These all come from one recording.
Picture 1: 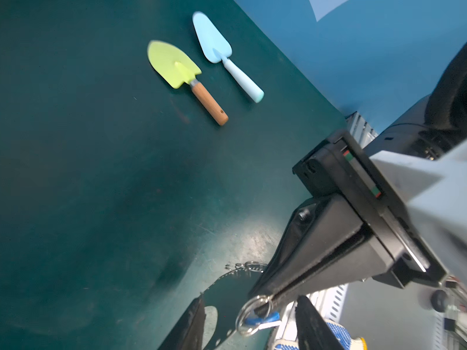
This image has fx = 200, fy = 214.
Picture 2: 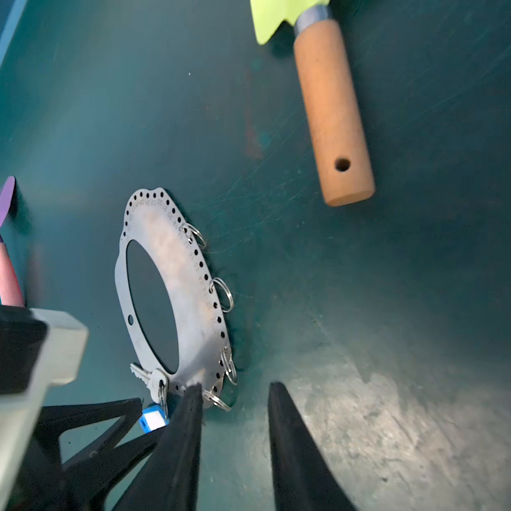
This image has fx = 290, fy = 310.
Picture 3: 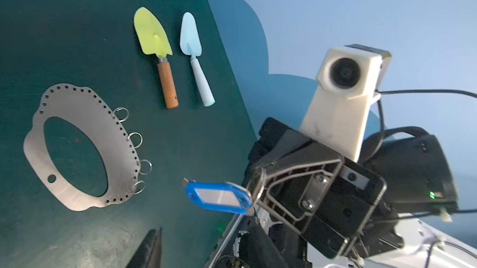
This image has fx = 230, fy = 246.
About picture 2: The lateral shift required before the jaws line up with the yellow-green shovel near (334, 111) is 0.048 m to the right.
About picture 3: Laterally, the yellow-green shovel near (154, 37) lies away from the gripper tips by 0.090 m to the left.
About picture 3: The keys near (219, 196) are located 0.044 m from the end effector's fingertips.
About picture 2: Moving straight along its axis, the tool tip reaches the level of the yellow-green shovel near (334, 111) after 0.075 m.
